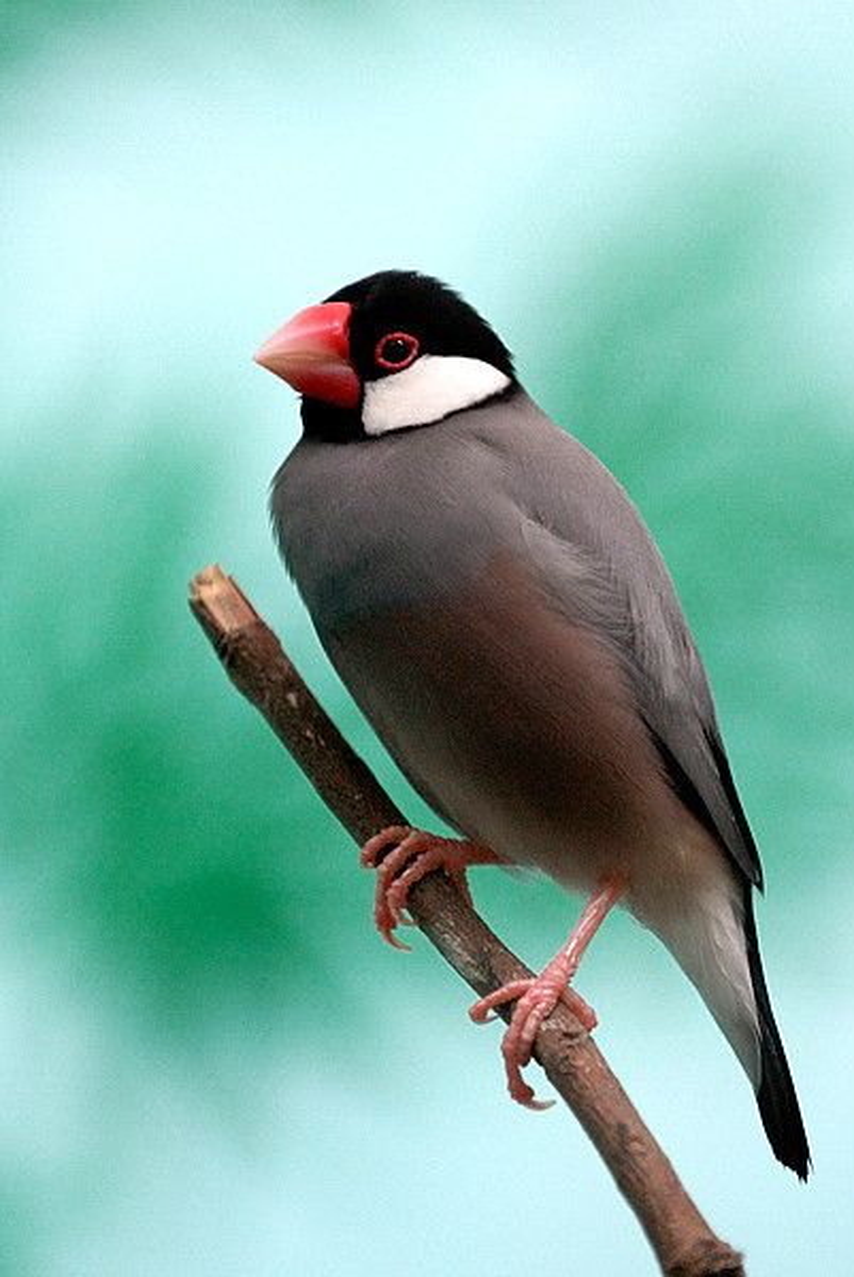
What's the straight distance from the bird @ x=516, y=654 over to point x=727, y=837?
44 mm
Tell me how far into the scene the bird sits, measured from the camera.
278 mm
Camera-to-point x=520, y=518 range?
284 mm
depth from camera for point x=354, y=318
298 mm
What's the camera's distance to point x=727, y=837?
295 mm
